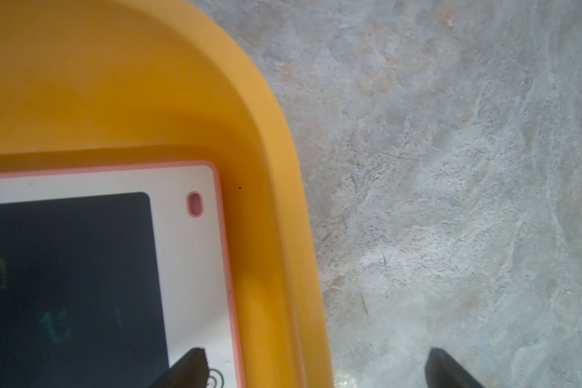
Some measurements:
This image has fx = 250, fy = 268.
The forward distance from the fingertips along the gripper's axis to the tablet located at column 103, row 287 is 18 millimeters.
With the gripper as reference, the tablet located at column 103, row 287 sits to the left.
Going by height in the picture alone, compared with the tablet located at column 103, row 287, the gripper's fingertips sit lower.
